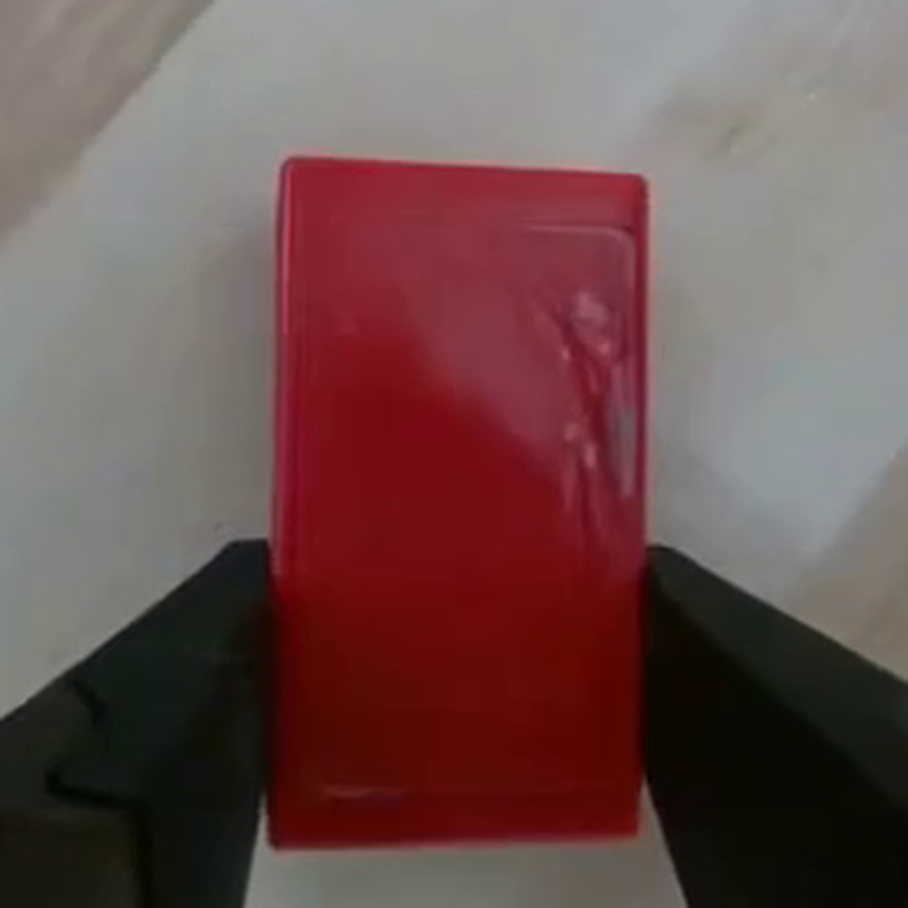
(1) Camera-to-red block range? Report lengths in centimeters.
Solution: About 9.4 cm.
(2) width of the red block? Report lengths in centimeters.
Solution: About 3.3 cm.
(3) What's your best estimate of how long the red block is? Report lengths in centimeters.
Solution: About 5.8 cm.
